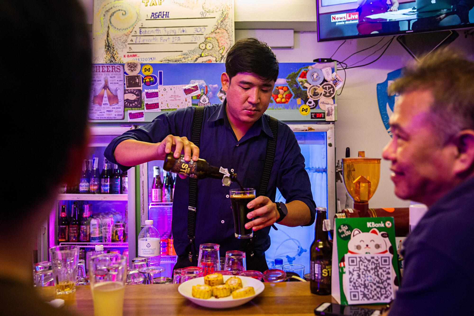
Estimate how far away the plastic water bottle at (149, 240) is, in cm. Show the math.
Opposite edges: (149, 219), (149, 266)
True size: about 38.3 cm
Apparent size = 266 - 219 = 47 px
Focal length: about 370 px
Depth = focal length * true size / apparent size = 370 * 38.3 / 47 = 301.5 cm
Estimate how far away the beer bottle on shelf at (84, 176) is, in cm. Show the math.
Opposite edges: (85, 159), (83, 193)
True size: about 33.1 cm
Apparent size = sqrt((85 - 83)^2 + (193 - 159)^2) = 34 px
Depth = focal length * true size / apparent size = 370 * 33.1 / 34 = 360.2 cm
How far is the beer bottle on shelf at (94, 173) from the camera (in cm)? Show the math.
Opposite edges: (95, 157), (94, 193)
True size: about 36.0 cm
Apparent size = sqrt((95 - 94)^2 + (193 - 157)^2) = 36 px
Depth = focal length * true size / apparent size = 370 * 36.0 / 36 = 370.0 cm
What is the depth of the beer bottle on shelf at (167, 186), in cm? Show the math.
Opposite edges: (168, 171), (166, 202)
True size: about 29.9 cm
Apparent size = sqrt((168 - 166)^2 + (202 - 171)^2) = 31 px
Depth = focal length * true size / apparent size = 370 * 29.9 / 31 = 356.9 cm
